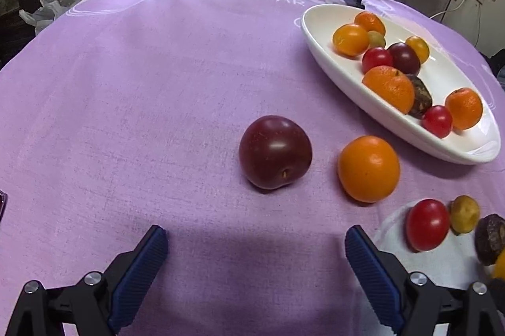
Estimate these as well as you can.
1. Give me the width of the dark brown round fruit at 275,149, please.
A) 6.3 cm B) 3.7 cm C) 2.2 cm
B
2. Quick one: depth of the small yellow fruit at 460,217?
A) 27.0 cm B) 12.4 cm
B
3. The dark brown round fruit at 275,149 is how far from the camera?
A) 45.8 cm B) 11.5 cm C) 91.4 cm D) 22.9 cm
B
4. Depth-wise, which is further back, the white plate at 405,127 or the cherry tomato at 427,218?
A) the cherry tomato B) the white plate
B
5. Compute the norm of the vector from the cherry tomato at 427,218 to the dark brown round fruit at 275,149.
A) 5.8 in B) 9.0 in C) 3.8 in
C
